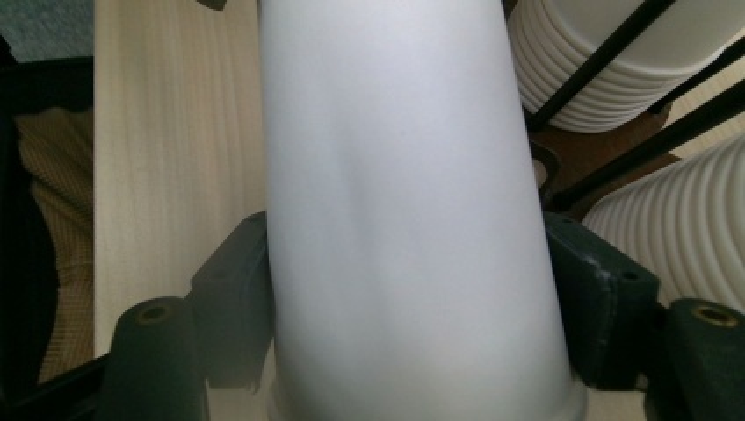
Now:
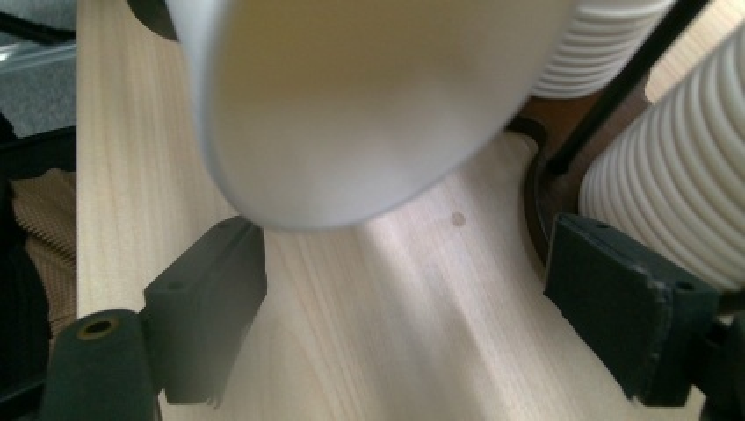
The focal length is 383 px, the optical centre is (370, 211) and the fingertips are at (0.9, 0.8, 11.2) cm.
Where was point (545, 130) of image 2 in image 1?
[557, 162]
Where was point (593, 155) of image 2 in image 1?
[599, 197]
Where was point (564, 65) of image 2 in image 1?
[589, 106]
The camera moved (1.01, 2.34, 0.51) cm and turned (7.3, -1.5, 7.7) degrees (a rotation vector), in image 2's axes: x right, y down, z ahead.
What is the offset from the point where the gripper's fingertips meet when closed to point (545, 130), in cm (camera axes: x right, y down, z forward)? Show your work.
Match in image 1: (557, 162)
Lens distortion: small
With the camera's turn undone = (557, 162) rotated by (-7.3, 1.5, -7.7) degrees = (562, 185)
Shift in y = 185 - 130 = 55 px
Pixels from centre = 185 - 211 = -26 px
Depth = (focal length * move down - pixels from centre * move ahead) / shift = (383 * 2.34 - (-26) * 0.51) / 55 = (896.22 - (-13.26)) / 55 = 909.48 / 55 = 16.5 cm
Right of the camera = (x - centre x) * depth / focal length = (545 - 370) * 16.5 / 383 = 7.5 cm
Down from the camera = (y - centre y) * depth / focal length = (130 - 211) * 16.5 / 383 = -3.5 cm
From the fingertips = (right, down, depth) - fingertips = (7.5, -3.5, 16.5) - (0.9, 0.8, 11.2) = (6.6, -4.3, 5.3) cm
Would closing now pinch that exact spot? no
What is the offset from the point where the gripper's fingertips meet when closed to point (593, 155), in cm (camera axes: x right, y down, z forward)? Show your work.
Match in image 1: (599, 197)
Lens distortion: small
With the camera's turn undone = (599, 197) rotated by (-7.3, 1.5, -7.7) degrees = (612, 214)
Shift in y = 214 - 155 = 59 px
Pixels from centre = 214 - 211 = 3 px
Depth = (focal length * move down - pixels from centre * move ahead) / shift = (383 * 2.34 - 3 * 0.51) / 59 = (896.22 - 1.53) / 59 = 894.69 / 59 = 15.2 cm
Right of the camera = (x - centre x) * depth / focal length = (593 - 370) * 15.2 / 383 = 8.9 cm
Down from the camera = (y - centre y) * depth / focal length = (155 - 211) * 15.2 / 383 = -2.2 cm
From the fingertips = (right, down, depth) - fingertips = (8.9, -2.2, 15.2) - (0.9, 0.8, 11.2) = (8.0, -3.0, 4.0) cm
Would closing now pinch that exact spot? no
